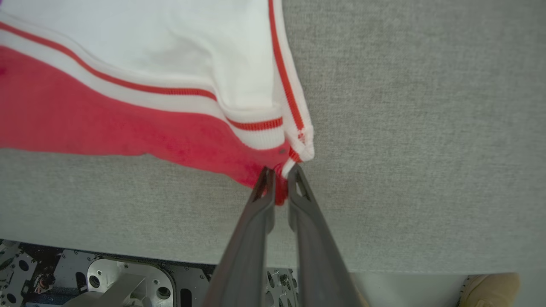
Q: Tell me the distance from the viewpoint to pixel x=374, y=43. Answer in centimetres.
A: 10.5 cm
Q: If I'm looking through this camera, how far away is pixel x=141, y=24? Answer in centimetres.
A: 9.8 cm
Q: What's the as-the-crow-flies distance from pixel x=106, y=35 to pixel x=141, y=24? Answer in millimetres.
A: 20 mm
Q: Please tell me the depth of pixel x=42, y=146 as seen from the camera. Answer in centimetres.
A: 11.8 cm
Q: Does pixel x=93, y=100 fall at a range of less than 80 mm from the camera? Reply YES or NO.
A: NO
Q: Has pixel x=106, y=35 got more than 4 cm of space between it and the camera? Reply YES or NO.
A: YES
